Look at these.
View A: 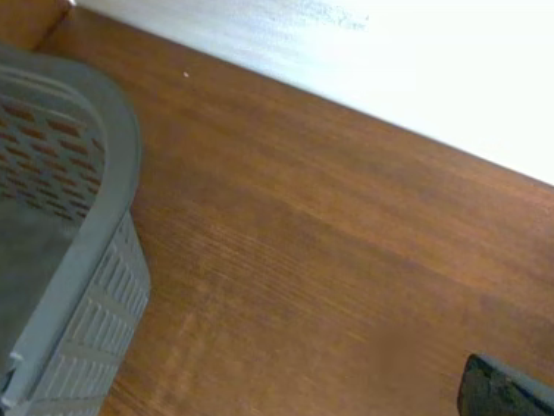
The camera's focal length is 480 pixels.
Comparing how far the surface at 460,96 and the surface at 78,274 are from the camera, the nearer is the surface at 78,274.
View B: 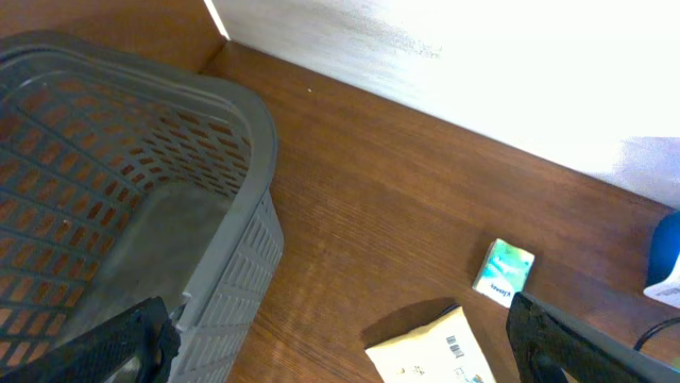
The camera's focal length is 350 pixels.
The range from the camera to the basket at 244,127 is 25.8cm.
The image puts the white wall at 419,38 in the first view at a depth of 47.0cm.
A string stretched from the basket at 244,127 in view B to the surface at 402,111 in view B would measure 38.8cm.
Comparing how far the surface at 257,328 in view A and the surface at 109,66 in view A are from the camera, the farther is the surface at 109,66 in view A.
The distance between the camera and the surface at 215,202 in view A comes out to 54.6cm.
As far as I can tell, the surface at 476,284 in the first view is 51.5cm from the camera.
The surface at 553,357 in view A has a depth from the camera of 48.8cm.
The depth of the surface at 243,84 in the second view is 63.8cm.
